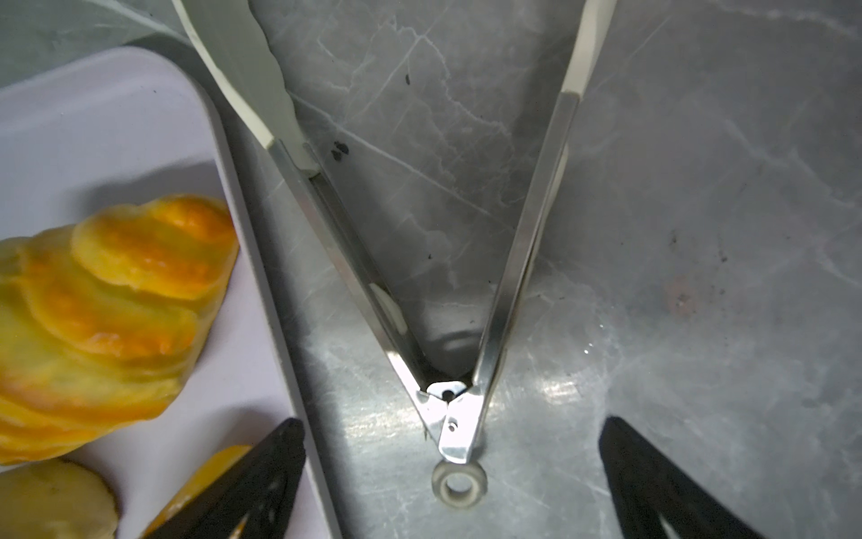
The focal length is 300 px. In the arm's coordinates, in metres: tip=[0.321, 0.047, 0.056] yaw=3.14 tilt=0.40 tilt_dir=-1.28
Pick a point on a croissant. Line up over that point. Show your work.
Croissant: pixel (115, 285)
Going straight down, the gripper lands at: (455, 389)
Offset right in the image ≈ -0.118 m
Offset up in the image ≈ 0.042 m
Image right, in the arm's axes = (cos(yaw), sin(yaw)) = (cos(3.14), sin(3.14)) = (-1.000, 0.002)
Image up, in the arm's axes = (-sin(yaw), cos(yaw)) = (-0.002, -1.000)
Move = offset right × image right + offset up × image up = -0.118 × (-1.000, 0.002) + 0.042 × (-0.002, -1.000) = (0.118, -0.042) m
Goal = tip + move = (0.321, 0.047) + (0.118, -0.042) = (0.439, 0.005) m
Distance to move = √(0.118² + (-0.042)²) = 0.125 m
Lined up before the move (within 0.02 m)? 0.125 ≥ 0.02, so no
